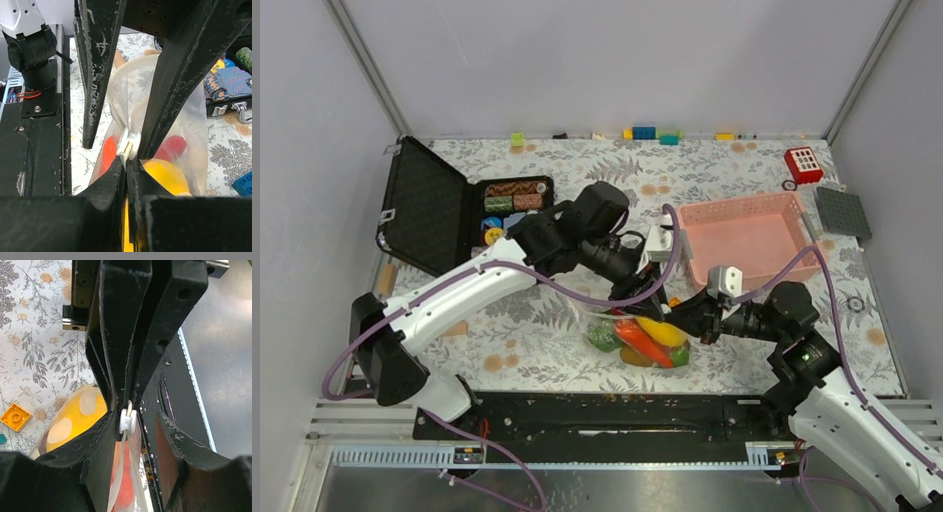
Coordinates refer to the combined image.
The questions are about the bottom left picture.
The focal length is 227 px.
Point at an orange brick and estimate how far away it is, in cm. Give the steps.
Location: (15, 417)
Edges: (9, 427), (22, 408)
Size in the image = √((22 − 9)² + (427 − 408)²) = 23 px
True size ≈ 3.4 cm
Depth = focal length × true size ÷ size in the image = 227 × 3.4 ÷ 23 = 33.6 cm
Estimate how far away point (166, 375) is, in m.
0.438
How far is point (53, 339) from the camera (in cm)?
40.3
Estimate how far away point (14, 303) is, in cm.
40.0
